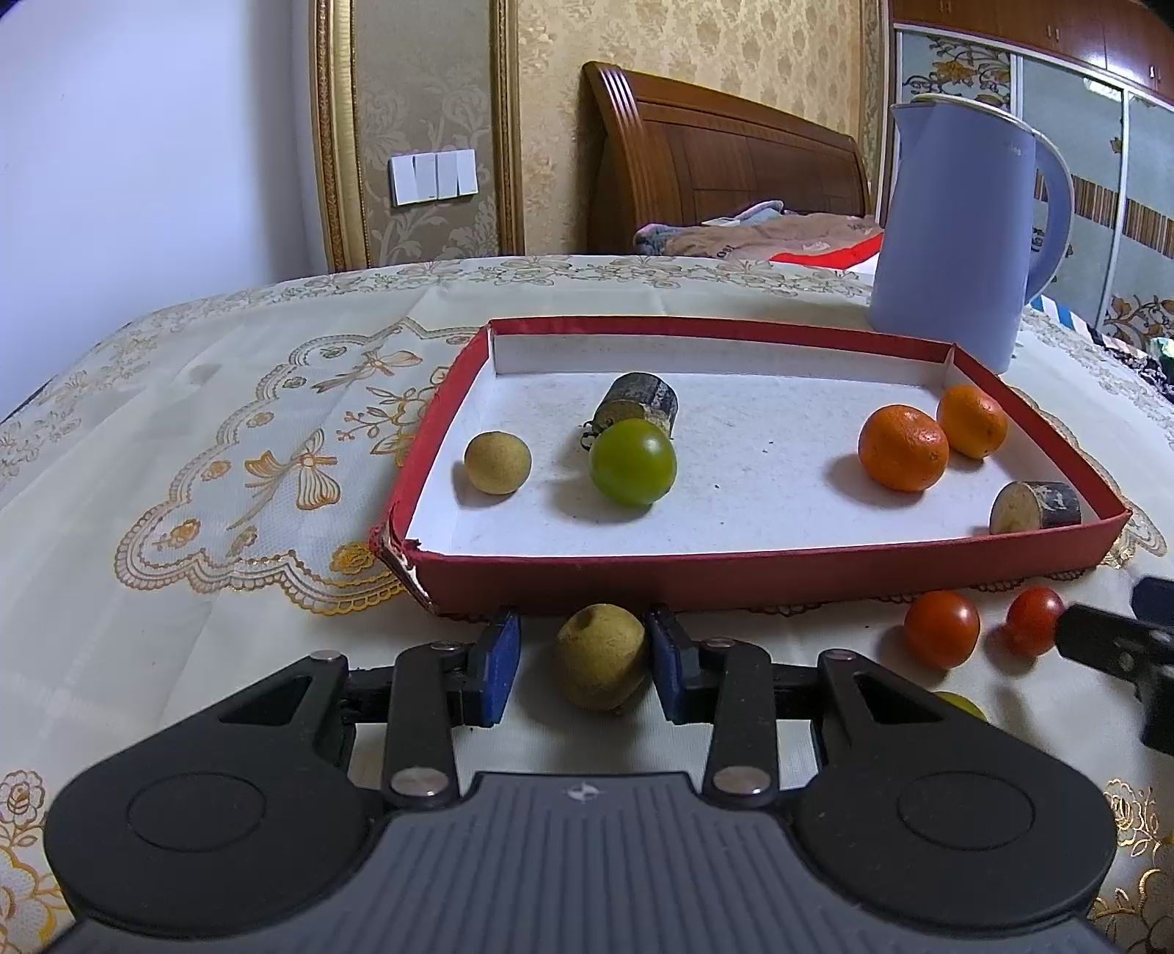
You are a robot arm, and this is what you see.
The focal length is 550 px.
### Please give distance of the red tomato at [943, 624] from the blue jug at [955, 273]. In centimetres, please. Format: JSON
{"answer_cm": 35.3}

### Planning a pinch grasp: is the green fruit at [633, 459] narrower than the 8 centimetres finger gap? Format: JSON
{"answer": true}

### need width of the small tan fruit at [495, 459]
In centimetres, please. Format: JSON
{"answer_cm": 2.7}

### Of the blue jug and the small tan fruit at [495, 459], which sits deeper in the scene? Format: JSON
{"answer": "blue jug"}

